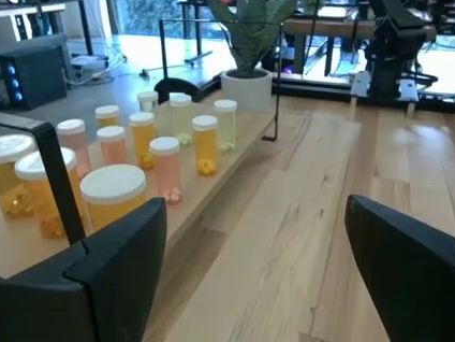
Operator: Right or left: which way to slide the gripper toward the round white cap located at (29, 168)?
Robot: Left, judging by the image.
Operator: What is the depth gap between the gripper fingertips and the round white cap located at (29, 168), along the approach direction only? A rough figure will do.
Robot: Around 149 mm to go.
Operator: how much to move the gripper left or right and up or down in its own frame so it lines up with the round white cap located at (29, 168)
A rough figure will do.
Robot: Move 161 mm to the left and 47 mm down.
